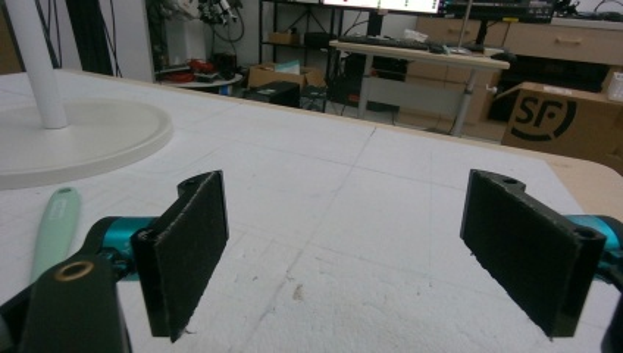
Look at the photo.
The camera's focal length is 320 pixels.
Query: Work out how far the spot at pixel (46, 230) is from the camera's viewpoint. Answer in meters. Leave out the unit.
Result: 0.192
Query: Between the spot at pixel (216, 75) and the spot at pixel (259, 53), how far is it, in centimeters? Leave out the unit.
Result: 53.6
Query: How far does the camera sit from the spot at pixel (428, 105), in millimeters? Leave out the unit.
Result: 1851
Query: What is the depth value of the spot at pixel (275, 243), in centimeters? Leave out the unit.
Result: 20.2
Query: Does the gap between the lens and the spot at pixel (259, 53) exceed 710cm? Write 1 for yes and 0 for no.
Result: 0
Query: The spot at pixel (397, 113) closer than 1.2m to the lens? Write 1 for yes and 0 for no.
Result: 0
